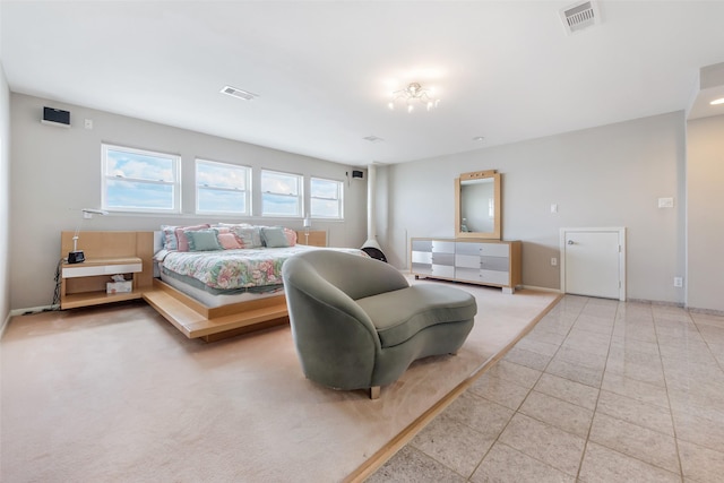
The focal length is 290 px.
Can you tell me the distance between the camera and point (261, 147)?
208 inches

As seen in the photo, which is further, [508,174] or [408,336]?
[508,174]

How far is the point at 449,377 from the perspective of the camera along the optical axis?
6.48 ft

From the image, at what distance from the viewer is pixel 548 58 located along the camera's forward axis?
254 cm

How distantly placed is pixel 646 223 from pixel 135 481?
222 inches

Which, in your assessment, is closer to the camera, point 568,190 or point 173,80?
point 173,80

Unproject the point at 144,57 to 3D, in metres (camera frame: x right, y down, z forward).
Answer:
(-1.93, -1.64, 2.54)

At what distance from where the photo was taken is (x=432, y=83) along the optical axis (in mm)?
2977

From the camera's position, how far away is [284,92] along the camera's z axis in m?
3.18

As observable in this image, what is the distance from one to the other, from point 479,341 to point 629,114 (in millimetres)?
3760

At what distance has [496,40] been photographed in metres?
2.30

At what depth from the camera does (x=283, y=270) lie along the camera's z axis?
1.85 m

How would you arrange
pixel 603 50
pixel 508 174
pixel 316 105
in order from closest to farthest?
pixel 603 50
pixel 316 105
pixel 508 174

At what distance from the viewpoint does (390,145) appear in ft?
17.1

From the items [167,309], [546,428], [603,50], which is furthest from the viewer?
[167,309]

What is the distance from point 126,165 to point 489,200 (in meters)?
5.81

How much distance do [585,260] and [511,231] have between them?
114 centimetres

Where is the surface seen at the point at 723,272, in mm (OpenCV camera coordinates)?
(4173, 353, 3312)

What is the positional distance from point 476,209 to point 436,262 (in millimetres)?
1270

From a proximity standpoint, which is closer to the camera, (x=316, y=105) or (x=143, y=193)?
(x=316, y=105)

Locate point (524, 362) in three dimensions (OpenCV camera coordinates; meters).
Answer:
(1.25, 0.94, 2.22)

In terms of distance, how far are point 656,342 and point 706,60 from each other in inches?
101

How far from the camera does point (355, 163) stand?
21.9 feet
